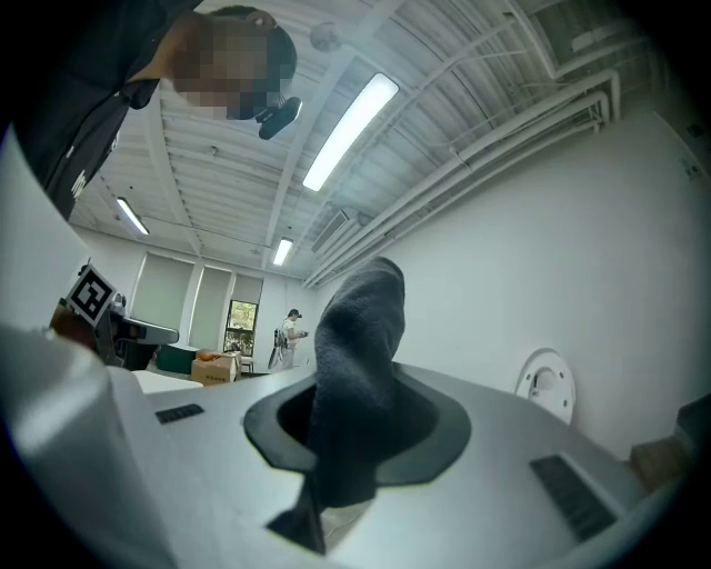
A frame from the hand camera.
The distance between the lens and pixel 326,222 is 2.60 meters.
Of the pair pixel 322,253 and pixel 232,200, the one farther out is pixel 322,253.
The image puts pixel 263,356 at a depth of 3.62 meters.
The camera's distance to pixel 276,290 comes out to 4.23 meters.
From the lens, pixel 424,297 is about 1.78 meters away.
